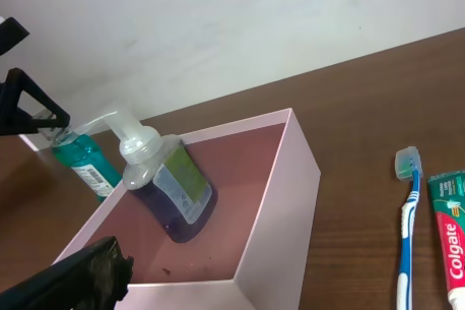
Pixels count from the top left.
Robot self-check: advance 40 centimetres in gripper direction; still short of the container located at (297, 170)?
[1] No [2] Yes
[1] No
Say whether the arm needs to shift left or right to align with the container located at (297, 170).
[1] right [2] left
[1] right
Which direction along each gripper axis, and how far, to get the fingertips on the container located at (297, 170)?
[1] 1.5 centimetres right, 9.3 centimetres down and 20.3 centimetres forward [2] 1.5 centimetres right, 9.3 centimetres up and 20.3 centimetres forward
[1] 1.5 centimetres right, 9.3 centimetres down and 20.3 centimetres forward
